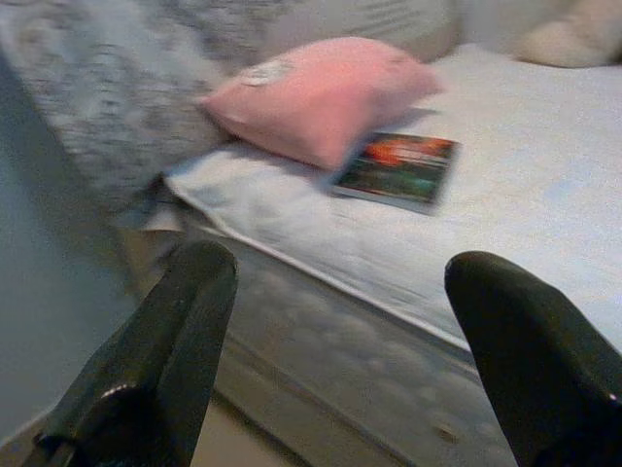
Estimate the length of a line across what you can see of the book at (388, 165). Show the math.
True span ≈ 14.3 cm
Opposite edges: (351, 157), (445, 178)
Span in pixels = √((445 - 351)² + (178 - 157)²) = 96 px
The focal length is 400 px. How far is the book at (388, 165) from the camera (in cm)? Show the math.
Depth = focal length × true span / span in pixels = 400 × 14.3 / 96 = 59.6 cm
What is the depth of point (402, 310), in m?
0.451
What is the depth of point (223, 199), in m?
0.603
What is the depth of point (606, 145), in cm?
65.5
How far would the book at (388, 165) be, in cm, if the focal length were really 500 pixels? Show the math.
Depth = focal length × true span / span in pixels = 500 × 14.3 / 96 = 74.5 cm
